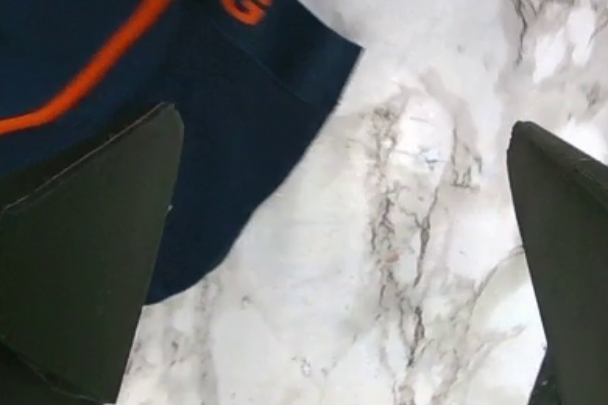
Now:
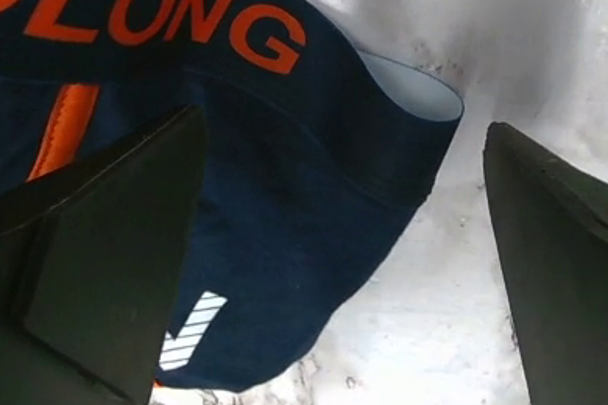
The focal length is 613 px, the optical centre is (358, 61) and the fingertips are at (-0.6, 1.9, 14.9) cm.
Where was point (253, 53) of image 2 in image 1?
[234, 8]
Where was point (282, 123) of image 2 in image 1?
[246, 57]
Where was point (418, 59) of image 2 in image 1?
[334, 25]
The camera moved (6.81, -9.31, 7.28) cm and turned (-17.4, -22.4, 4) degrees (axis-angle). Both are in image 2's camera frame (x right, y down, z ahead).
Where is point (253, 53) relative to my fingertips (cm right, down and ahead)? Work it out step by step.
Same point in image 1: (234, 8)
Lens distortion: small
With the camera's turn undone = (234, 8) rotated by (17.4, 22.4, -4) degrees = (468, -192)
Disparity in y = -192 - 53 = -245 px
Pixels from centre = -192 - 61 = -253 px
Depth = (focal length * move down - pixels from centre * move ahead) / disparity = (613 * (-9.31) - (-253) * 7.28) / (-245) = (-5707.03 - (-1841.84)) / (-245) = -3865.19 / (-245) = 15.8 cm
Right of the camera = (x - centre x) * depth / focal length = (253 - 358) * 15.8 / 613 = -2.7 cm
Down from the camera = (y - centre y) * depth / focal length = (53 - 61) * 15.8 / 613 = -0.2 cm
Offset = (right, down, depth) - fingertips = (-2.7, -0.2, 15.8) - (-0.6, 1.9, 14.9) = (-2.1, -2.1, 0.9) cm
Between the fingers? no
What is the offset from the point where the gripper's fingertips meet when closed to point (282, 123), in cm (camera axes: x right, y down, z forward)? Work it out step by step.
Same point in image 1: (246, 57)
Lens distortion: small
With the camera's turn undone = (246, 57) rotated by (17.4, 22.4, -4) degrees = (484, -139)
Disparity in y = -139 - 123 = -262 px
Pixels from centre = -139 - 61 = -200 px
Depth = (focal length * move down - pixels from centre * move ahead) / disparity = (613 * (-9.31) - (-200) * 7.28) / (-262) = (-5707.03 - (-1456)) / (-262) = -4251.03 / (-262) = 16.2 cm
Right of the camera = (x - centre x) * depth / focal length = (282 - 358) * 16.2 / 613 = -2.0 cm
Down from the camera = (y - centre y) * depth / focal length = (123 - 61) * 16.2 / 613 = 1.6 cm
Offset = (right, down, depth) - fingertips = (-2.0, 1.6, 16.2) - (-0.6, 1.9, 14.9) = (-1.4, -0.3, 1.3) cm
Between the fingers? maybe
